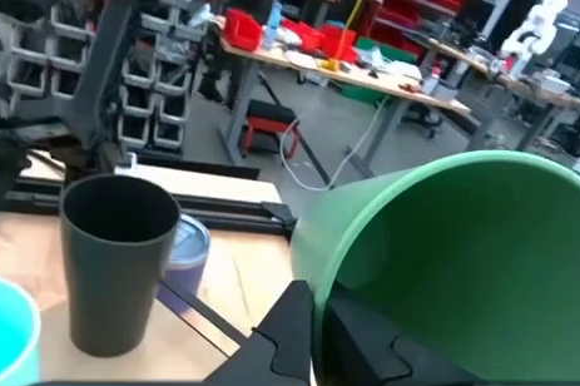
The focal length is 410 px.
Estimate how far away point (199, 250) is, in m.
0.531
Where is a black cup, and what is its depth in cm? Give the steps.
Pixel: (119, 212)
Edge pixels: (120, 176), (120, 354)
Size in the image = 354 - 176 = 178 px
Real size ~ 14.0 cm
Depth = focal length * real size / size in the image = 410 * 14.0 / 178 = 32.2 cm
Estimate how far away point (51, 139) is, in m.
0.348
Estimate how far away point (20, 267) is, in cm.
53.5
